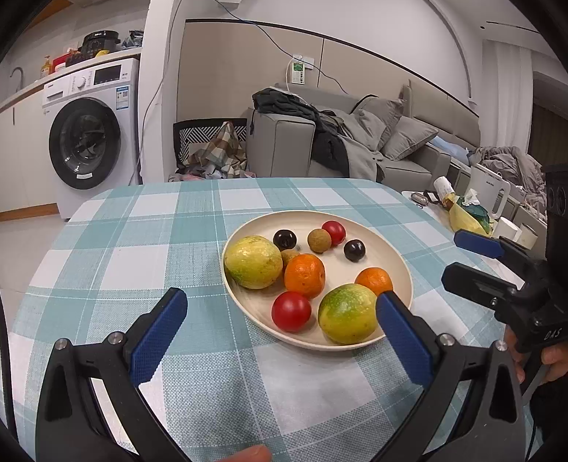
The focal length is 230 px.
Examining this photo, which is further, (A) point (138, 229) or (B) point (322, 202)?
(B) point (322, 202)

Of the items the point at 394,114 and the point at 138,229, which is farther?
the point at 394,114

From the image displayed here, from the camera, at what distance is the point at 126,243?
0.23 m

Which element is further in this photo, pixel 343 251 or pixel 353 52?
pixel 353 52

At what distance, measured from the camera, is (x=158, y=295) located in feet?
0.61

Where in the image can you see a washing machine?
[92, 141]

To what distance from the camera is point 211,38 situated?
1.04m

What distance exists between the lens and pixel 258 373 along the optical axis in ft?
0.47

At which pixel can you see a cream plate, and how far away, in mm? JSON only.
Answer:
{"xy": [399, 262], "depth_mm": 234}

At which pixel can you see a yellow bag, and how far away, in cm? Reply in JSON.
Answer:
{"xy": [470, 215], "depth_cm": 53.1}

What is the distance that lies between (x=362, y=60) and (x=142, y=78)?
1.62 metres

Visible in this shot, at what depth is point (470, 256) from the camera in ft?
1.00

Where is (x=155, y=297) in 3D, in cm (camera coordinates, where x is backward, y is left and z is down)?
(-18.3, 12.2, 6.4)

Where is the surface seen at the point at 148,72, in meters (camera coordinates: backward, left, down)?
(-0.706, 0.626, -0.728)

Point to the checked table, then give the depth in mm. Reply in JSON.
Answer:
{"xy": [140, 233], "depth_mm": 257}

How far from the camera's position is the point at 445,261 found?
28.4 cm

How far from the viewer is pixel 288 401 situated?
0.410 ft

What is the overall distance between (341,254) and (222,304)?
0.15 meters

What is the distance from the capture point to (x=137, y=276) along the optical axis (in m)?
0.20

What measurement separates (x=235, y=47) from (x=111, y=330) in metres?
1.66

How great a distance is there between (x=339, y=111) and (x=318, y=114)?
46.6 cm
